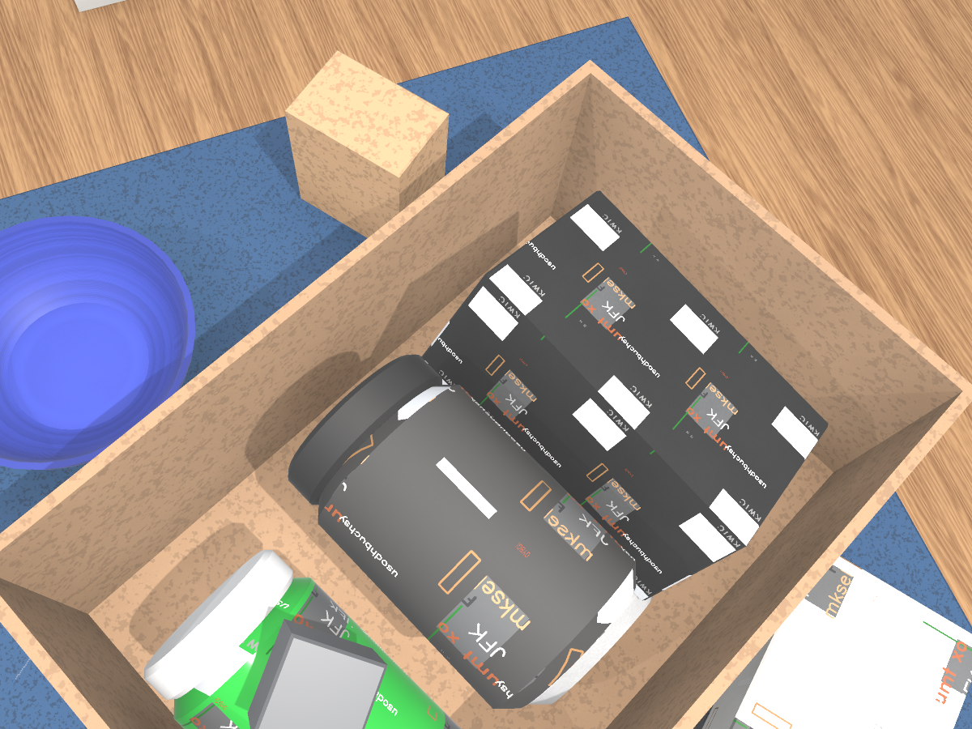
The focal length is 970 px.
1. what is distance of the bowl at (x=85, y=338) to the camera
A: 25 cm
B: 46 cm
B
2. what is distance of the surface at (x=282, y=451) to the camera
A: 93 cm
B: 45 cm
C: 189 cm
B
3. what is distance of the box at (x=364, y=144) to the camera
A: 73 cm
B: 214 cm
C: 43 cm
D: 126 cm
C
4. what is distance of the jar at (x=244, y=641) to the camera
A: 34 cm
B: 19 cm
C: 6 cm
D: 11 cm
A
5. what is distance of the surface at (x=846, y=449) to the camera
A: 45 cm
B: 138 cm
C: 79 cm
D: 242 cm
A
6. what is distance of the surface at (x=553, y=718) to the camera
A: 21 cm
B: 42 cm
B
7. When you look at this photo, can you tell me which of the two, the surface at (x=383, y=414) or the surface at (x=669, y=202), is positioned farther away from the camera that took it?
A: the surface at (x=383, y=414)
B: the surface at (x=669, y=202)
B
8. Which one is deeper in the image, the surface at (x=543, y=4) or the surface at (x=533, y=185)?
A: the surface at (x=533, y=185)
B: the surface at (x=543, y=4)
B
